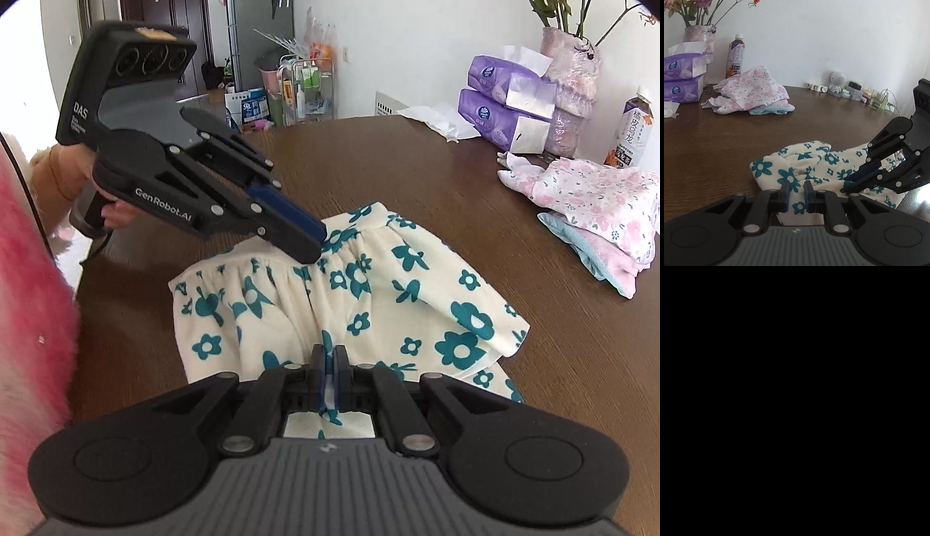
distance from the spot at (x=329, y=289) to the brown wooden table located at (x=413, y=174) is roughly 222 millimeters
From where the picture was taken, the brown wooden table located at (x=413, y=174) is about 334 millimeters away.
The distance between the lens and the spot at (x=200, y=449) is 50 millimeters.
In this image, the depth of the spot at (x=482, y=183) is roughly 325 millimeters.
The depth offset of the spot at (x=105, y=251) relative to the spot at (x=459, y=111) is -195 millimeters.
